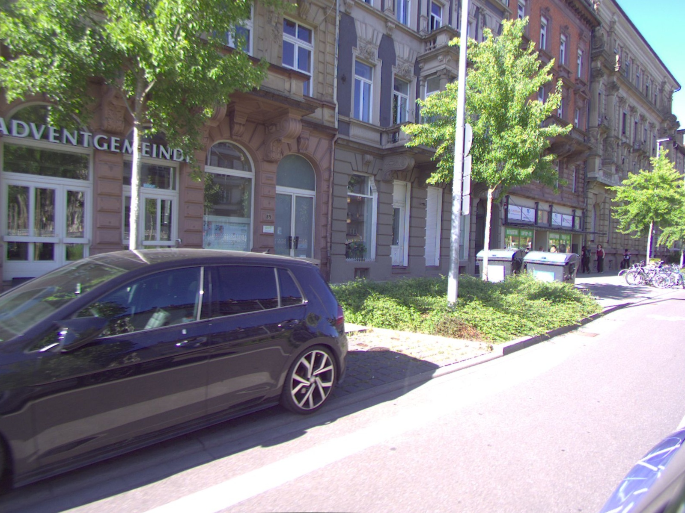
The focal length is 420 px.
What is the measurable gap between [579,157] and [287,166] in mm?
22437

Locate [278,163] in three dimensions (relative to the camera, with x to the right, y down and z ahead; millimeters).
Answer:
(-1962, -2747, 12857)

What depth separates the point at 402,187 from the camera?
57.2 feet

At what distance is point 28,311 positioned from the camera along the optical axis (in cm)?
259

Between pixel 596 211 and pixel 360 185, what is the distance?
20.6 metres

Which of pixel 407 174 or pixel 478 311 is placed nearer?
pixel 478 311

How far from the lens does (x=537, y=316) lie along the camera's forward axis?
27.5 ft

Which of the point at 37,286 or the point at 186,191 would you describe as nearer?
the point at 37,286

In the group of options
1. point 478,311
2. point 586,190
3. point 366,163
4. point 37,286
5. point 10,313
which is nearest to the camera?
point 10,313

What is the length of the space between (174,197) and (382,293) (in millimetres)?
6100

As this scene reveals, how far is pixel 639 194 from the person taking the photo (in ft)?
87.0

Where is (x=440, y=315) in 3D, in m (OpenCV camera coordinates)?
(1.72, 1.00, 7.68)

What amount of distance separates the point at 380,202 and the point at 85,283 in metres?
13.8

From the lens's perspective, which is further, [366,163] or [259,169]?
[366,163]

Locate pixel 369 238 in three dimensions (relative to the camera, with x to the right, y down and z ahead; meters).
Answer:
(1.01, -0.67, 16.40)

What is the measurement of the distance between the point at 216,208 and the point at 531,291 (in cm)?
1013

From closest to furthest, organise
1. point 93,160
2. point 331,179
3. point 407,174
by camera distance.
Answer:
1. point 93,160
2. point 331,179
3. point 407,174

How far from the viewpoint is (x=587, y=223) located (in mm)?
30841

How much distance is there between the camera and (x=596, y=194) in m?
31.6

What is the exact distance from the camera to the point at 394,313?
7965mm

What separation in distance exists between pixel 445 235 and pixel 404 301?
449 inches

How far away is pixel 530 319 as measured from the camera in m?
7.95

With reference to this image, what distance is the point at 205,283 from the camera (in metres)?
3.24
